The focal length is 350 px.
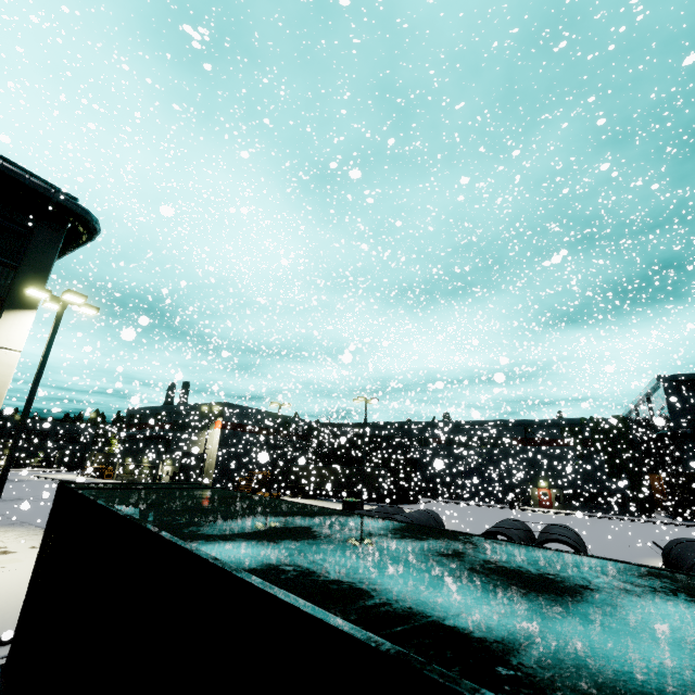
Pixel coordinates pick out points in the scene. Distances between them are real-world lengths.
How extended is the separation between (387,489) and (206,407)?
23621mm

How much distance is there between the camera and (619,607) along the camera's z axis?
1294 mm

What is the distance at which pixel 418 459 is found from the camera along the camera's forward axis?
5244 cm

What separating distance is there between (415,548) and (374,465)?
44.7 metres

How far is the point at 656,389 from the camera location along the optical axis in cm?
4416

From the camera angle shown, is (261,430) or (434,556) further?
(261,430)

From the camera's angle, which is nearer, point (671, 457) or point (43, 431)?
point (671, 457)

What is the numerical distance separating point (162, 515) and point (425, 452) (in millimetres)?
53221

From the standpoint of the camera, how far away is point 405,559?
181cm

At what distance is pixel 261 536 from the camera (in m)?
2.17

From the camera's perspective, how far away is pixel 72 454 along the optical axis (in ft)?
226

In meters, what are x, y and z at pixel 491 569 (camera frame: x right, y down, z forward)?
(0.71, 1.10, 1.71)

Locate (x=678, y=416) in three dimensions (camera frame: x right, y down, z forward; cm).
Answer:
(3720, 776, 3909)

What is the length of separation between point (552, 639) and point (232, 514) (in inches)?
103

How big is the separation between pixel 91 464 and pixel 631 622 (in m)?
78.3

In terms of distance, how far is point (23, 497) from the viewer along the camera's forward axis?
30.3 metres

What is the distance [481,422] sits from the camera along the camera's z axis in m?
49.3

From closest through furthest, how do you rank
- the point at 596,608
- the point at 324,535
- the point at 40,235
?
the point at 596,608 → the point at 324,535 → the point at 40,235

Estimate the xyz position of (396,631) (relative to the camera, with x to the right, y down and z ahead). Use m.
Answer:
(0.14, 0.83, 1.01)

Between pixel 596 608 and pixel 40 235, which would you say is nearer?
pixel 596 608

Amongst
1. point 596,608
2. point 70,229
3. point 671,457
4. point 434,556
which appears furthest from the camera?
point 671,457

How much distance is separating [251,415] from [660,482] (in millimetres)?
75491

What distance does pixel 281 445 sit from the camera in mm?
53875
